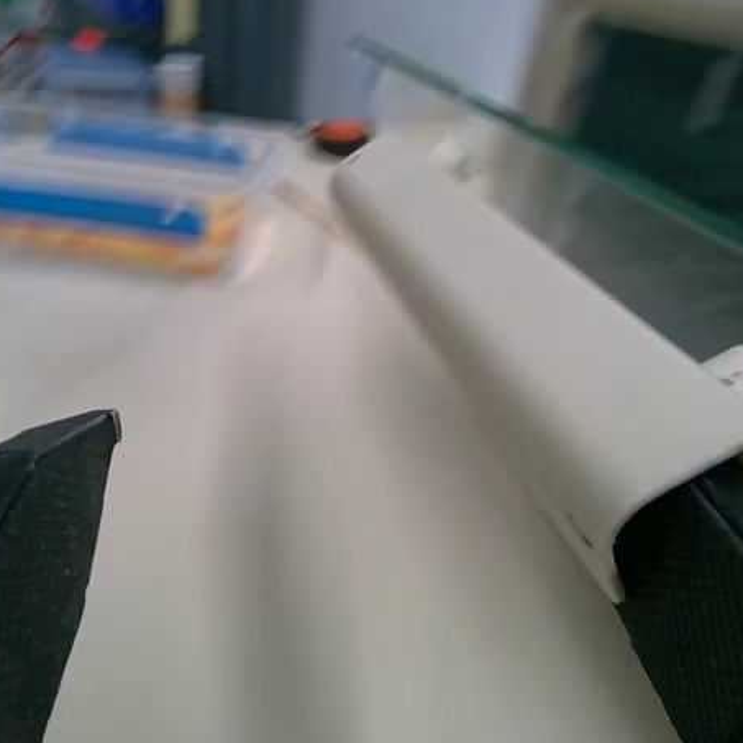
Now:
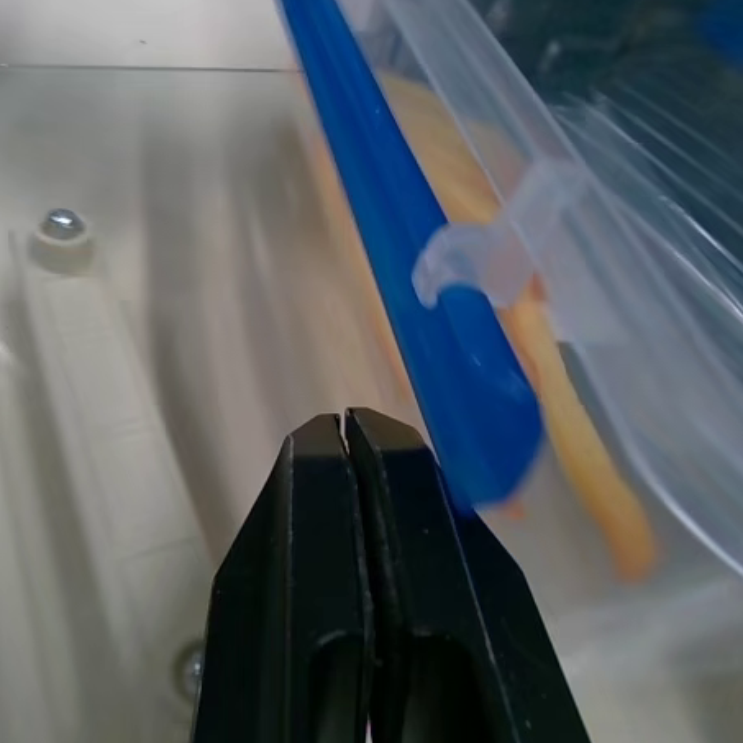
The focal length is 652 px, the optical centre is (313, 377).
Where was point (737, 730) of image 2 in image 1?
out of view
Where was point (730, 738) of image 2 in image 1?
out of view
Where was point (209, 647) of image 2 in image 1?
on the gripper
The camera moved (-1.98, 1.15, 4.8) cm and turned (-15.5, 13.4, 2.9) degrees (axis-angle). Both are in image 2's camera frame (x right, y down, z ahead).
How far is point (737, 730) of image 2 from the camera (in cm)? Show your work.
In image 1: out of view, so can't triangulate
Depth: about 13.6 cm
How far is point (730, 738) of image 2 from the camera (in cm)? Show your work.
In image 1: out of view, so can't triangulate
Depth: about 13.5 cm
